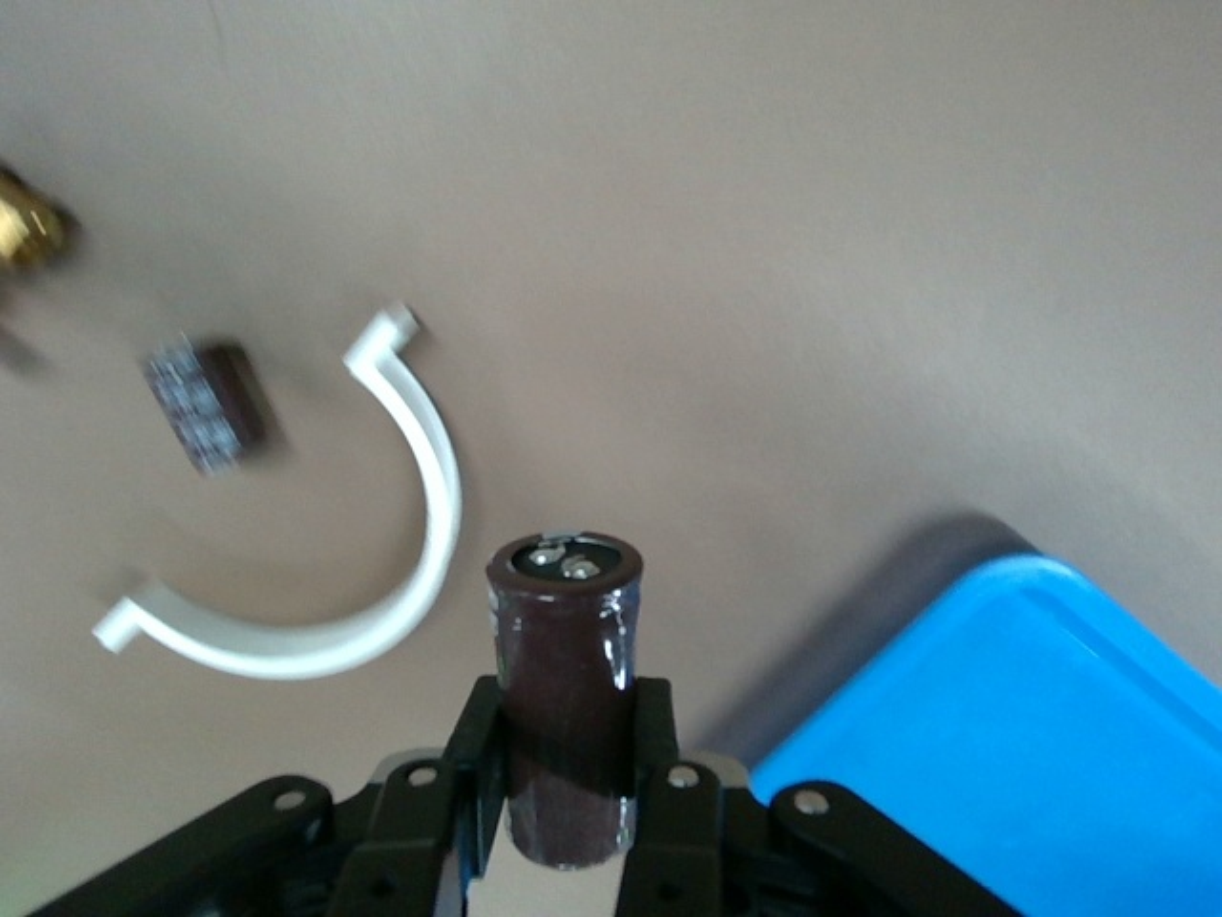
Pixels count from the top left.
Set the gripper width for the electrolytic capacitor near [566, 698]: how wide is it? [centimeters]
2.5 centimeters.

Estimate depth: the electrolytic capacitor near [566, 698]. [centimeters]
13.4 centimeters.

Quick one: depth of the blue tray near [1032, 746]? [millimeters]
373 millimeters.

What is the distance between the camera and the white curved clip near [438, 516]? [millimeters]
298 millimeters.

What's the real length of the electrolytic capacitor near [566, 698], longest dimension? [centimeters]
6.5 centimeters.

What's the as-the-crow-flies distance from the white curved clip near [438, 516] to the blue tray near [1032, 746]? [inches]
12.5 inches.

